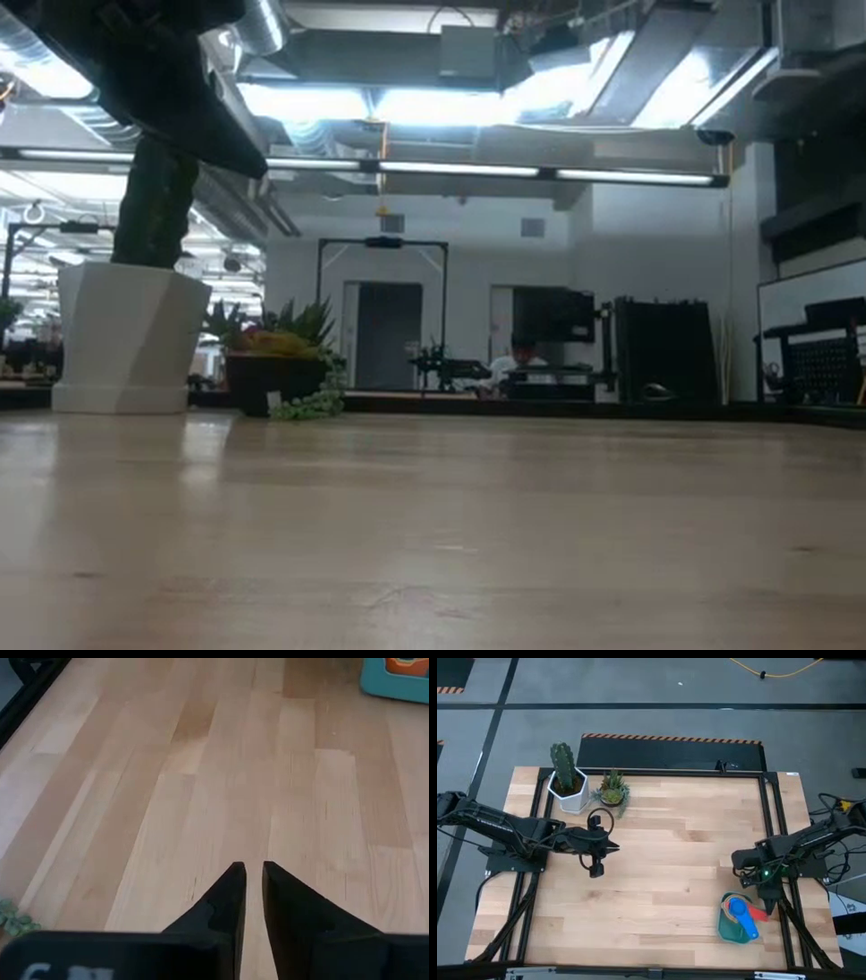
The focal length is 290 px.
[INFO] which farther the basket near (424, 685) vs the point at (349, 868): The basket near (424, 685)
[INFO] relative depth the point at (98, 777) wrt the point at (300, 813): 0.058 metres
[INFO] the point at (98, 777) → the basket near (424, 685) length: 0.421 metres
